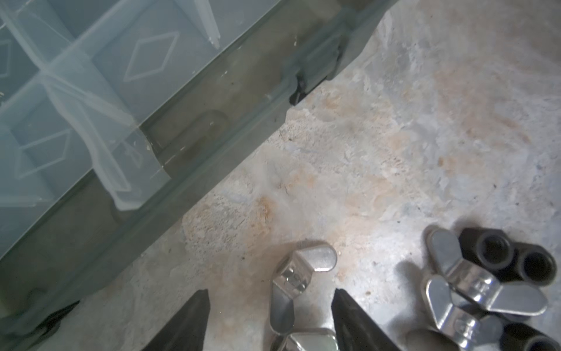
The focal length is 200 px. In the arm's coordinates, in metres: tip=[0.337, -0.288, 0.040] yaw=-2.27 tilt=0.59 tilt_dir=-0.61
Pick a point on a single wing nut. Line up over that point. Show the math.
Single wing nut: at (298, 274)
Going straight down, the gripper lands at: (271, 284)
Offset right in the image ~ 0.015 m
Offset up in the image ~ 0.006 m
Image right, in the arm's axes = (cos(yaw), sin(yaw)) = (cos(-2.27), sin(-2.27)) = (-0.644, -0.765)
Image up, in the arm's axes = (-sin(yaw), cos(yaw)) = (0.765, -0.644)
Move = offset right * image right + offset up * image up = 0.015 * (-0.644, -0.765) + 0.006 * (0.765, -0.644) = (-0.005, -0.015) m
New position = tip + move = (0.337, -0.288) + (-0.005, -0.015) = (0.332, -0.303) m
Distance to move = sqrt((-0.005)**2 + (-0.015)**2) = 0.016 m
Lined up already (within 0.02 m)? 0.016 < 0.02, so yes
